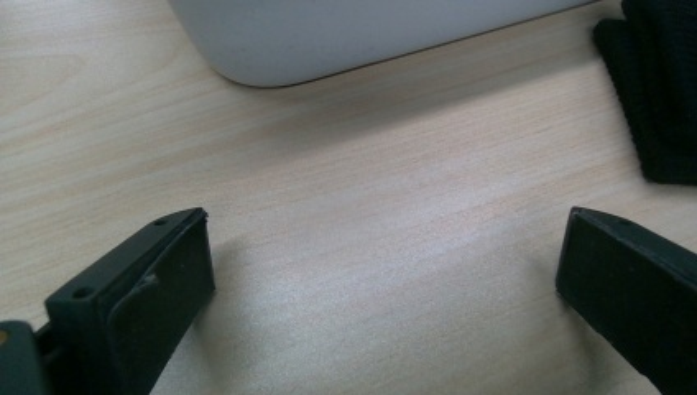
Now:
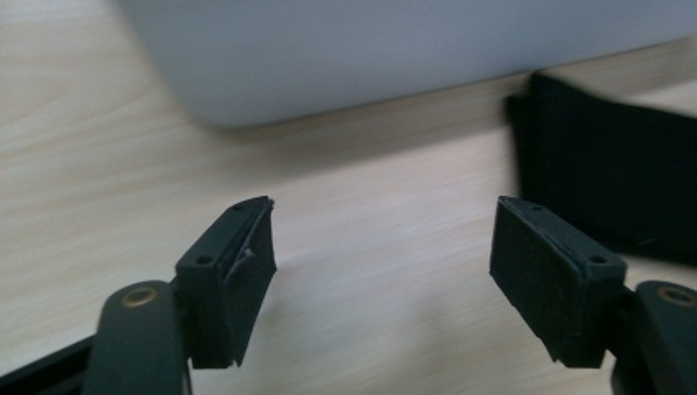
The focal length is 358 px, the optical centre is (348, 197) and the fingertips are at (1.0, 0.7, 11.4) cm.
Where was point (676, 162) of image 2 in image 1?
out of view
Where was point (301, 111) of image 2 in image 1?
[357, 57]
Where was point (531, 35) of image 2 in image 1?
out of view
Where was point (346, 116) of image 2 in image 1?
[406, 63]
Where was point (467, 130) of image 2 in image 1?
[554, 67]
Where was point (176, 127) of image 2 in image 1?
[211, 92]
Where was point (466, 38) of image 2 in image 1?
out of view
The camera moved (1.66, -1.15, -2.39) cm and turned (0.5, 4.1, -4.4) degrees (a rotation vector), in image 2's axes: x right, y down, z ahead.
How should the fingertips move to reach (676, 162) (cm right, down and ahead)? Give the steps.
Same point in image 1: out of view, so can't triangulate
Estimated depth ≈ 16.7 cm
Right of the camera ≈ 15.5 cm
Down from the camera ≈ -1.7 cm
Offset = (right, down, depth) − fingertips = (15.5, -1.7, 16.7) − (1.0, 0.7, 11.4) = (14.5, -2.4, 5.3) cm
Would closing now pinch that exact spot? no
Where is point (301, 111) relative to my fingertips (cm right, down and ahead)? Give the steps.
Same point in image 1: (357, 57)
Lens distortion: small
Without the rotation = (357, 57) rotated by (-0.5, -4.1, 4.4) degrees = (342, 61)
Disparity in y = 61 − 111 = -50 px
Pixels from centre = 61 − 197 = -136 px
Depth = (focal length × move down − pixels from centre × move ahead) ÷ disparity = (358 × (-1.15) − (-136) × (-2.39)) ÷ (-50) = (-411.7 − 325.04) ÷ (-50) = -736.74 ÷ (-50) = 14.7 cm
Right of the camera = (x − centre x) × depth ÷ focal length = (301 − 348) × 14.7 ÷ 358 = -1.9 cm
Down from the camera = (y − centre y) × depth ÷ focal length = (111 − 197) × 14.7 ÷ 358 = -3.5 cm
Offset = (right, down, depth) − fingertips = (-1.9, -3.5, 14.7) − (1.0, 0.7, 11.4) = (-2.9, -4.2, 3.3) cm
Would closing now pinch that exact spot? no
